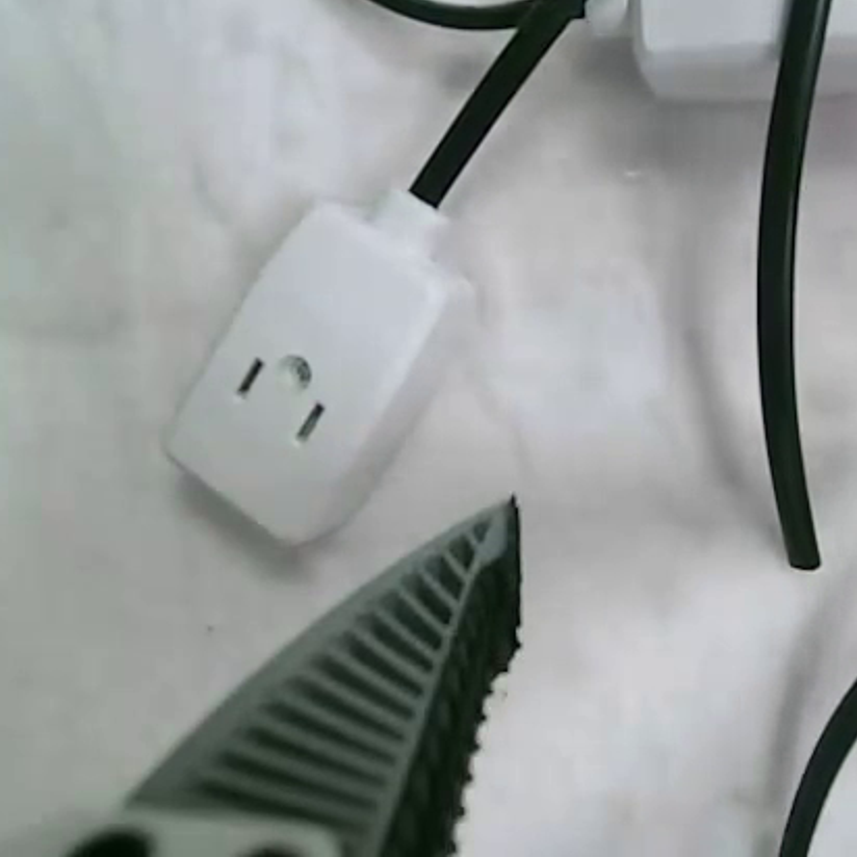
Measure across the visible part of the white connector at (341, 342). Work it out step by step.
Physical size: about 4.9 cm
Edge pixels: (238, 508), (426, 206)
Apparent size = sqrt((426 - 238)^2 + (508 - 206)^2) = 356 px
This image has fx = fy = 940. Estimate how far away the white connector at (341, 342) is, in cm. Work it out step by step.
Distance = focal length * physical size / apparent size = 940 * 4.9 / 356 = 12.9 cm
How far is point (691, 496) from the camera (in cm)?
13.7
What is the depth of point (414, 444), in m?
0.14
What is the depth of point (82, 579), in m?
0.15
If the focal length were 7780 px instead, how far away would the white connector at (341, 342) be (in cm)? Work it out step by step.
Distance = focal length * physical size / apparent size = 7780 * 4.9 / 356 = 107.1 cm
